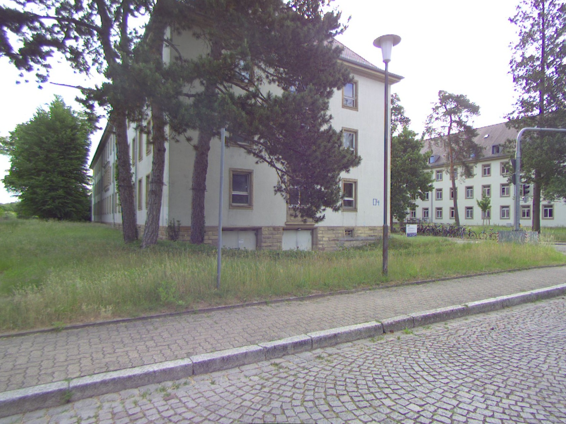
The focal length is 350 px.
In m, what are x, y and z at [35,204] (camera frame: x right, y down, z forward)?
(-29.89, -0.91, 41.75)

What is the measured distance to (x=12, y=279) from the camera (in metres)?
6.18

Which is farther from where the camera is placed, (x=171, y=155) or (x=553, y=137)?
(x=553, y=137)

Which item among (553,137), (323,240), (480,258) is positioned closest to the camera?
(480,258)

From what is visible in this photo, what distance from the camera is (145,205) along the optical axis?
12.8 meters

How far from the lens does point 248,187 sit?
20.7 meters

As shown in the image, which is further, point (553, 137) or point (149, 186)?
point (553, 137)

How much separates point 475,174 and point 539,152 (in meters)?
34.4

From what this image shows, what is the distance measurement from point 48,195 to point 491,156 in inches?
2604

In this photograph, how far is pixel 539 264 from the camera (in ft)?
36.2

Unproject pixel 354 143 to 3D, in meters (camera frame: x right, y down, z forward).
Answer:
(5.14, -4.67, 25.04)

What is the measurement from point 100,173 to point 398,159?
1674 inches

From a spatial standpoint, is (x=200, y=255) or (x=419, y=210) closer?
(x=200, y=255)

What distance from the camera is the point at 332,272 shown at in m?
8.00

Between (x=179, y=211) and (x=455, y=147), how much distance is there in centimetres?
5044

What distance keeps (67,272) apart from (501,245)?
48.1 feet

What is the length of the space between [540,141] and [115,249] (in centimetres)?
3314

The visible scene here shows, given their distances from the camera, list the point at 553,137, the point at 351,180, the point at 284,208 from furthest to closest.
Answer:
the point at 553,137 → the point at 351,180 → the point at 284,208

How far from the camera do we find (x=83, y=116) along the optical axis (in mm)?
9759

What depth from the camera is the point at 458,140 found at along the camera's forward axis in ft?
180

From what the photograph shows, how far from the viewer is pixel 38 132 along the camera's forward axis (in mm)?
42264

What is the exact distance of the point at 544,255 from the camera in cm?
1279

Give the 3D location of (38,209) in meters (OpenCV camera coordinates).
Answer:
(-29.72, -0.26, 42.00)
